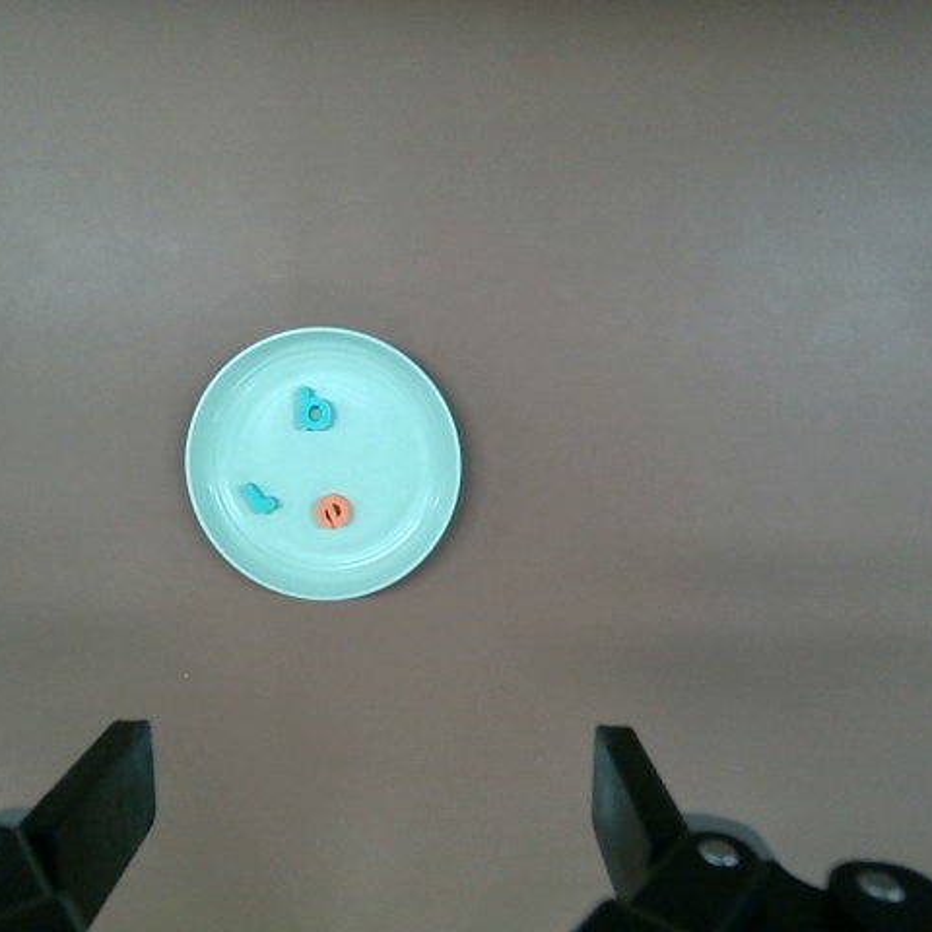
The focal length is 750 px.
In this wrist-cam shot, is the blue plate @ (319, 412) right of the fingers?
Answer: No
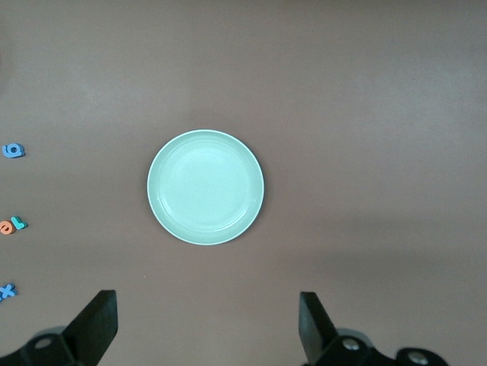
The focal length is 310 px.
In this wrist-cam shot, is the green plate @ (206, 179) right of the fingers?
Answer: No
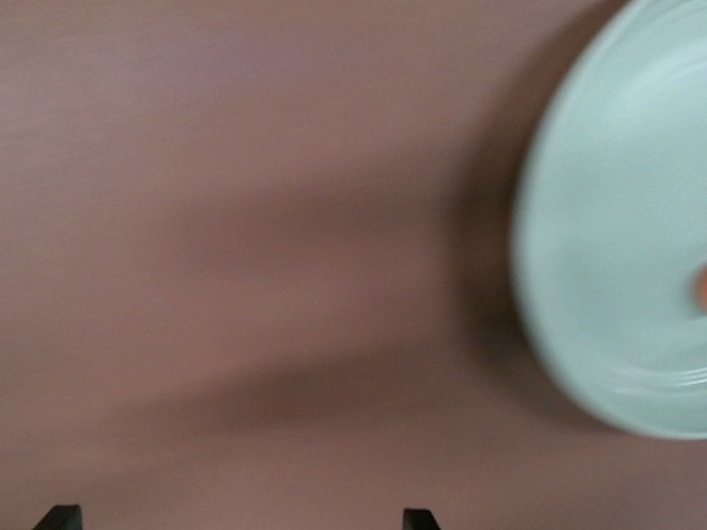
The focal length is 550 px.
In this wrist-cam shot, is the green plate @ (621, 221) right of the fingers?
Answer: Yes
